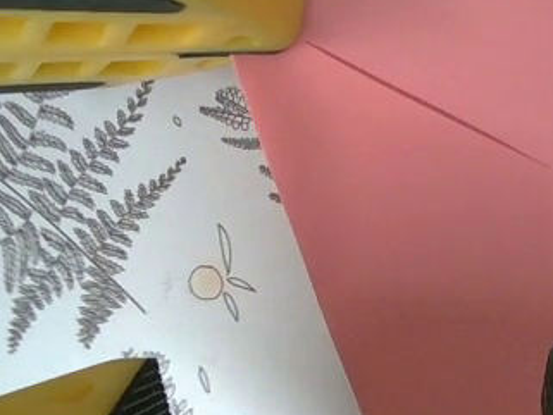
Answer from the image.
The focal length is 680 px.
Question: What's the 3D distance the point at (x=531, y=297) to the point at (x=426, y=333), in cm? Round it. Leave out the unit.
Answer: 2

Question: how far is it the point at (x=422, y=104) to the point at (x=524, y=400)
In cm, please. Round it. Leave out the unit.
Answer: 6

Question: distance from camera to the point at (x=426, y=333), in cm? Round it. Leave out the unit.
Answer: 14

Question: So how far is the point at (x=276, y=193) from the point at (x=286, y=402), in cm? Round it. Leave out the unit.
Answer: 5

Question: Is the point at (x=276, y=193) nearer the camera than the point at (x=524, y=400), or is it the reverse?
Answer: point at (x=524, y=400)

